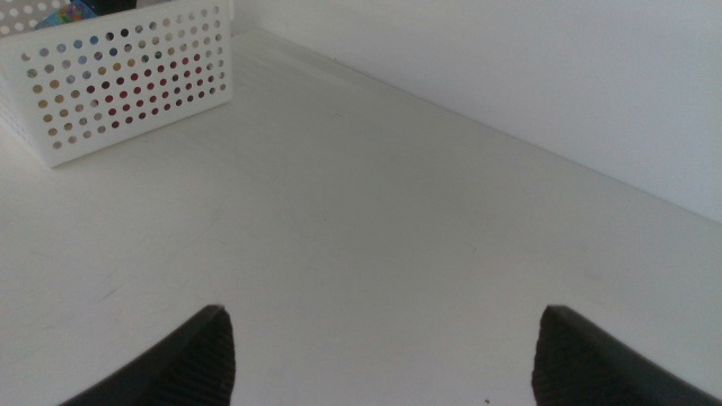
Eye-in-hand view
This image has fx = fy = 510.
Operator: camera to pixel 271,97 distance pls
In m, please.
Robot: 0.69 m
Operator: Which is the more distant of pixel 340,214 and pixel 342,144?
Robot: pixel 342,144
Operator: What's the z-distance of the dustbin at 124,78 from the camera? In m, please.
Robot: 0.54 m
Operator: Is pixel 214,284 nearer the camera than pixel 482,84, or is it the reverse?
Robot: pixel 214,284
